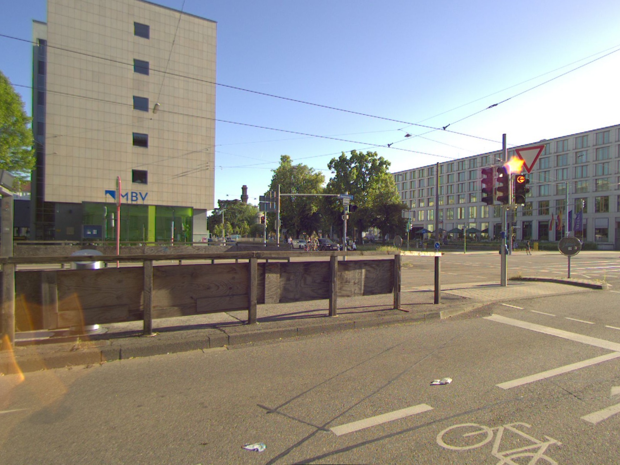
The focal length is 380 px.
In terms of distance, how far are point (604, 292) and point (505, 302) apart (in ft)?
12.4

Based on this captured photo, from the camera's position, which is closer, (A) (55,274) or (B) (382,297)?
(A) (55,274)

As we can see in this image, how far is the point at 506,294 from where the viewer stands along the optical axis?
9.24 m

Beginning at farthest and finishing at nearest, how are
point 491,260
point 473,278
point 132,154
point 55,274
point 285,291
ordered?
1. point 132,154
2. point 491,260
3. point 473,278
4. point 285,291
5. point 55,274

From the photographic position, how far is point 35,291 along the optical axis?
4.63 metres

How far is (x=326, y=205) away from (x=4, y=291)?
66621mm

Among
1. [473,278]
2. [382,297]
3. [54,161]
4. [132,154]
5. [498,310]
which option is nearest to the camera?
[498,310]

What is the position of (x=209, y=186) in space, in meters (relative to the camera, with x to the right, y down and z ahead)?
(-10.18, -4.49, 39.61)

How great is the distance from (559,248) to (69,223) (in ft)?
120

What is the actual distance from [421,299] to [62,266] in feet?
21.3

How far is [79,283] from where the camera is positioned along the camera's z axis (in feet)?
15.9

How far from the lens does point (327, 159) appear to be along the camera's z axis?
218ft

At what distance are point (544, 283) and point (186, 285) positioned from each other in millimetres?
10409

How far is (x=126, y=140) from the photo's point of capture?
119 feet

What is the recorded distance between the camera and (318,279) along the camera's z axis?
6.40 meters

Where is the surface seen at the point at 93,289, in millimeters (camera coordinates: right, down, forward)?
(-2702, 689, 4922)

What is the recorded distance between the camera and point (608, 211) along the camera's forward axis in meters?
70.2

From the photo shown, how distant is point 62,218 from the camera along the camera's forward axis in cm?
3430

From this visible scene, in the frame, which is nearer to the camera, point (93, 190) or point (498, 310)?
point (498, 310)

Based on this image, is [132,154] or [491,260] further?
[132,154]

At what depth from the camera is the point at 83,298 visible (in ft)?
16.0

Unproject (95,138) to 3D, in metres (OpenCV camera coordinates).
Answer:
(-19.03, -8.02, 35.10)

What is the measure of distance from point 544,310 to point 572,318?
656 millimetres
